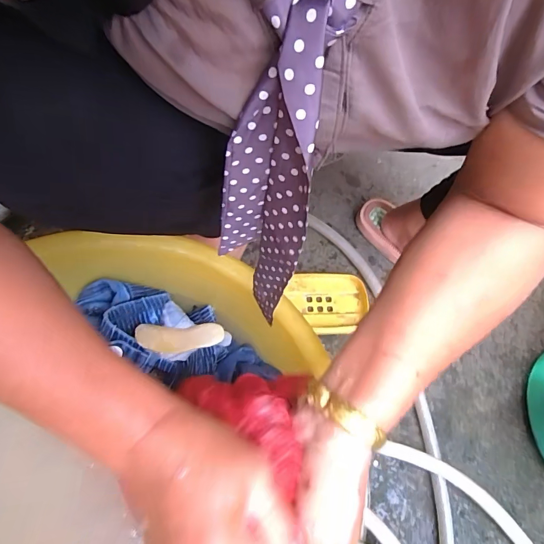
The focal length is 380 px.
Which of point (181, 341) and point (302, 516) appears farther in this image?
point (181, 341)

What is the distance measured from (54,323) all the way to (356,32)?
231 millimetres

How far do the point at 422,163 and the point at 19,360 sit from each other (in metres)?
0.742

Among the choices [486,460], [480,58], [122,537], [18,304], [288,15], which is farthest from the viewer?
[486,460]

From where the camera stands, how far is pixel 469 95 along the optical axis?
0.204m

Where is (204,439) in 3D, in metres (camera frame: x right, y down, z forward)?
(-0.042, 0.103, 0.233)

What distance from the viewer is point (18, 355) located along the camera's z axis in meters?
0.219

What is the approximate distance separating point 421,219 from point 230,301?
1.005 feet

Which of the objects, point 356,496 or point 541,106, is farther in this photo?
point 356,496

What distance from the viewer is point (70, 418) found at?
22.4 cm

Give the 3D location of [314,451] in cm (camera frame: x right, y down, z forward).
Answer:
(2.8, 11.9, 25.1)

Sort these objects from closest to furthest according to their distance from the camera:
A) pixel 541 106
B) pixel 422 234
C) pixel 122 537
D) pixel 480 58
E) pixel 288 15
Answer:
pixel 288 15 → pixel 480 58 → pixel 541 106 → pixel 422 234 → pixel 122 537

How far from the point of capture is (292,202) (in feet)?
0.793

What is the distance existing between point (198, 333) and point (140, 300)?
79mm

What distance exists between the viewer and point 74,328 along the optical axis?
24.0cm

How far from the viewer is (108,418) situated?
229mm

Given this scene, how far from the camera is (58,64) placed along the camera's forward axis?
19.9 centimetres

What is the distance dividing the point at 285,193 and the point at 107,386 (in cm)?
16.3

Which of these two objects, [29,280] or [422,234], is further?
[422,234]

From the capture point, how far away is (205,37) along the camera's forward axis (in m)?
0.167

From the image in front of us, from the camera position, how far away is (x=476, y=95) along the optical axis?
0.657 feet

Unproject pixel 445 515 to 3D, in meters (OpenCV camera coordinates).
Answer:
(0.229, 0.322, 0.501)

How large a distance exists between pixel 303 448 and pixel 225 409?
6.2 cm
